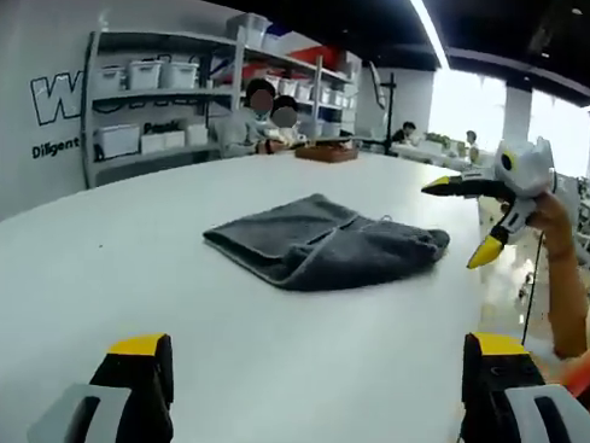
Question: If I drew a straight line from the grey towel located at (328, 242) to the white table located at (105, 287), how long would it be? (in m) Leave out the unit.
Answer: 0.355

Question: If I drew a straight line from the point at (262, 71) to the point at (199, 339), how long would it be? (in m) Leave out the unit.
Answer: 3.638

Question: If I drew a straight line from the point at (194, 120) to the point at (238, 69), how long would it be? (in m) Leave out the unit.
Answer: 0.717

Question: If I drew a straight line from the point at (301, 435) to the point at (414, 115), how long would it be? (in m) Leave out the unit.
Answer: 5.944

